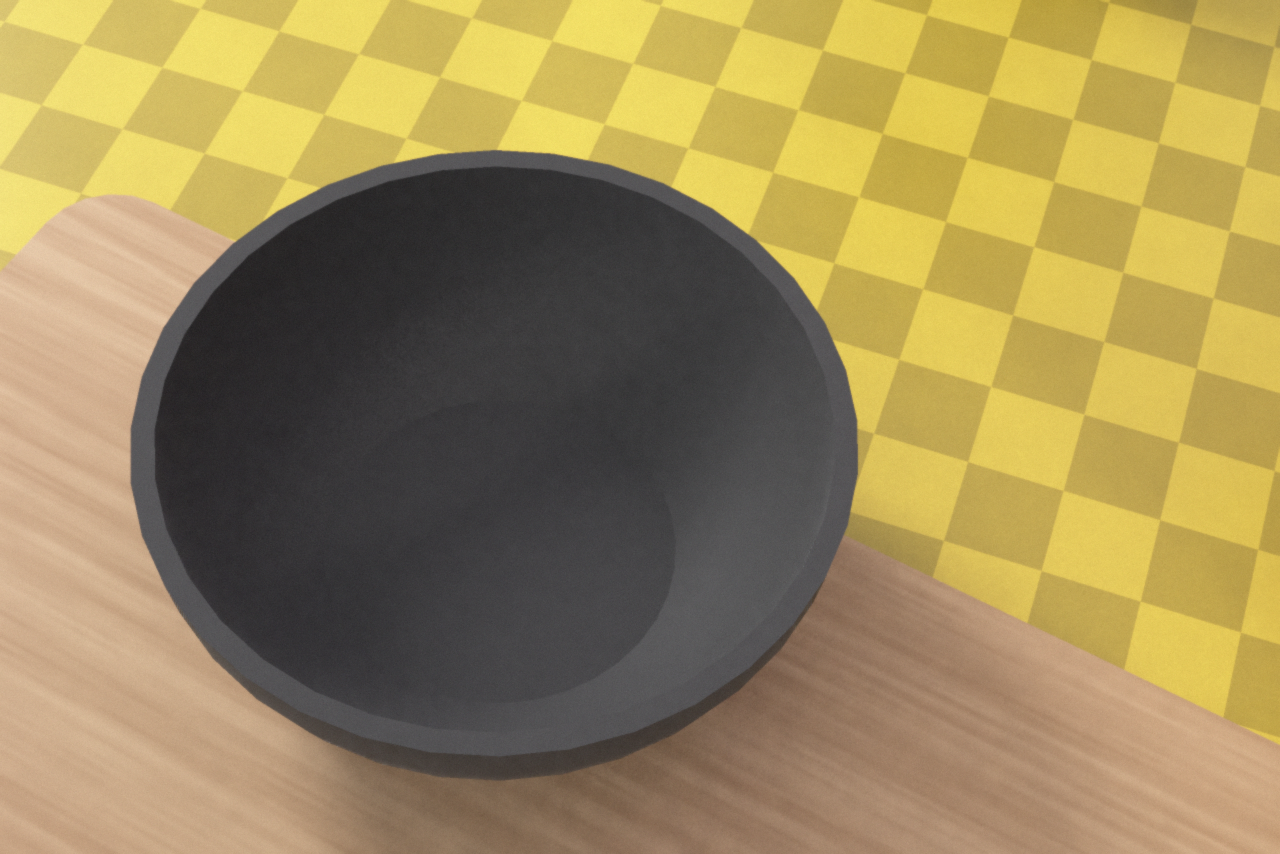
- Is it the case that pixel (404, 553) lies farther from the camera than pixel (938, 173)? (Y/N)
- N
- Distance of pixel (392, 849) from the lens?
- 27.6 cm
- What is the depth value of the bowl at (494, 462)?
- 30.4 cm
- Estimate the true distance between pixel (1021, 324) and the bowl at (494, 462).
- 8.5 cm
